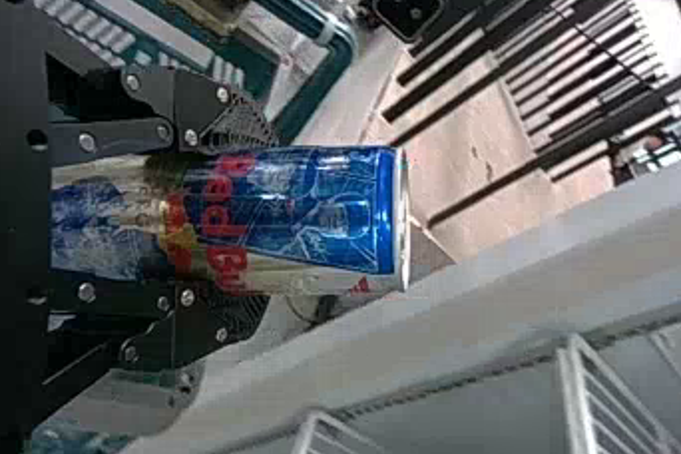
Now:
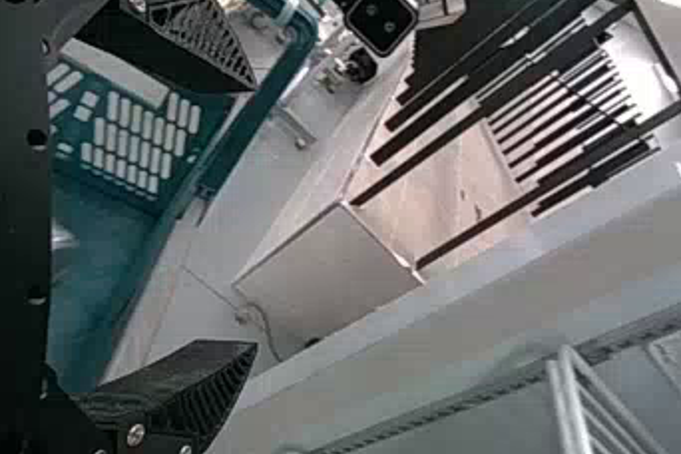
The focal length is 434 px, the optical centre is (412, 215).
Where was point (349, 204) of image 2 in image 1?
hidden
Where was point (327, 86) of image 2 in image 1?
hidden
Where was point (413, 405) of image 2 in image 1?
[429, 376]
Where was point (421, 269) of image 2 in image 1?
[432, 228]
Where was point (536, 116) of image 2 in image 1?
[552, 65]
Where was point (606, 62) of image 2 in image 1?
[628, 6]
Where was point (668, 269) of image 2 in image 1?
[675, 271]
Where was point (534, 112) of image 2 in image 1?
[550, 61]
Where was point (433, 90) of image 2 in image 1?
[447, 44]
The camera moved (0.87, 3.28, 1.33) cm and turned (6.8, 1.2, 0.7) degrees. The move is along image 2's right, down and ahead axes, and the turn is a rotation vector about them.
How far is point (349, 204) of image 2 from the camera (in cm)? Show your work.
Match in image 1: hidden, so can't triangulate
Estimated depth ~ 121.0 cm
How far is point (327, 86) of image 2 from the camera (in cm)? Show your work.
Match in image 1: hidden, so can't triangulate
Estimated depth ~ 287.6 cm
